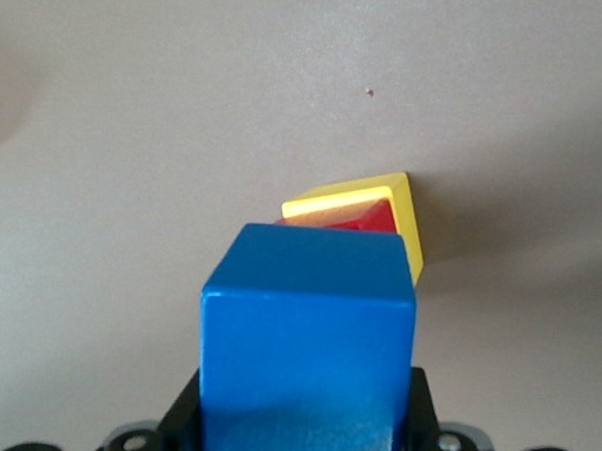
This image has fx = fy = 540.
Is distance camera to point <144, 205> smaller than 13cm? No.
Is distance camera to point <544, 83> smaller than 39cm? Yes.
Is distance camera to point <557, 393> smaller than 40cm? Yes.
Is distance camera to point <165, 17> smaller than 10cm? No.
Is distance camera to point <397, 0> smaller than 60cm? Yes.
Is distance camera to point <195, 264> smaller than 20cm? No.
